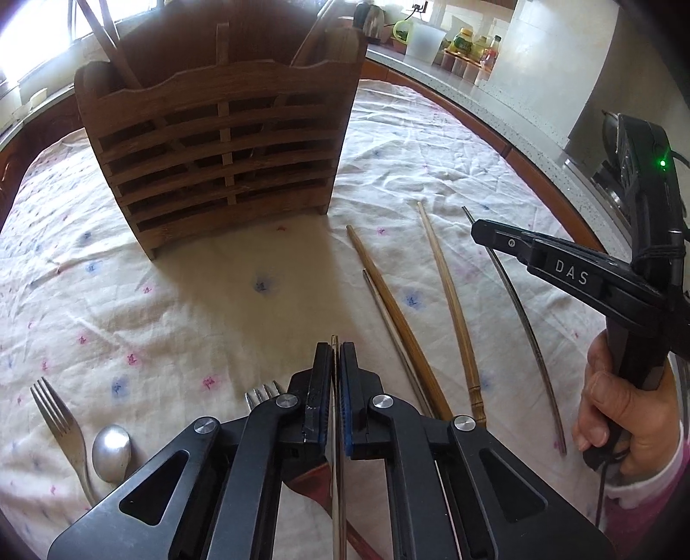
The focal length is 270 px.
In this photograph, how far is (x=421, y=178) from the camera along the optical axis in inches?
9.98

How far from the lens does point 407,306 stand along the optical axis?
0.549 ft

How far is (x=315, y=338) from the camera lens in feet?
0.479

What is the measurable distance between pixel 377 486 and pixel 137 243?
22.1 cm

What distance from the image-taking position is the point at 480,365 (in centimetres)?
15.1

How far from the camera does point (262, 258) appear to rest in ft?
0.555

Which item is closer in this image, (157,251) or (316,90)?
(316,90)

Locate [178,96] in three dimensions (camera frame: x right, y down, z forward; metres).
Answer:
(-0.070, -0.085, 0.084)

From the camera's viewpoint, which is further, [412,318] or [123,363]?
[412,318]

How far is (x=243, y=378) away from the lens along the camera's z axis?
4.99 inches

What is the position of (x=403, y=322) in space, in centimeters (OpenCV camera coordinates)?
(4.4, 2.4, 15.8)

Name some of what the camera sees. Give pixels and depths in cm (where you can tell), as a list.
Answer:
- silver spoon bowl [111, 448]
- plain silver fork [60, 422]
- pale bamboo chopstick [453, 310]: 17.0 cm
- thin metal chopstick [337, 474]: 10.5 cm
- dark brown wooden chopstick [403, 327]: 15.7 cm
- reddish-brown handle [318, 485]: 9.0 cm

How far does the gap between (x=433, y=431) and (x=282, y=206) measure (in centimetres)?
16.3

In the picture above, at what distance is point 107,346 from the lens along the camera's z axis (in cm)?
11.6

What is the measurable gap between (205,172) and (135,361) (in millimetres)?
115

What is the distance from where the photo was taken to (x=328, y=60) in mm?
102

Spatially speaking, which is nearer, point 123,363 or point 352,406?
point 352,406

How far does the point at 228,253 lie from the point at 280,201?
0.163ft
